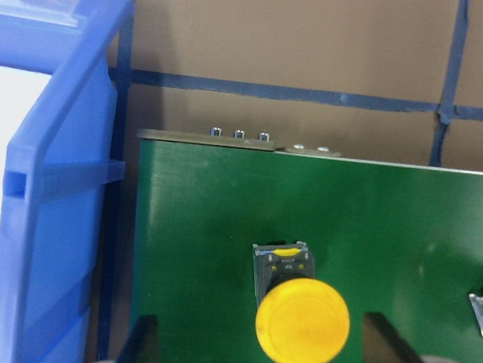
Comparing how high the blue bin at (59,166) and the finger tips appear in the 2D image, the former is higher.
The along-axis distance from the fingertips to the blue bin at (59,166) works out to 0.026 m.
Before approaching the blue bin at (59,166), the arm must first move 0.095 m left and 0.068 m up.
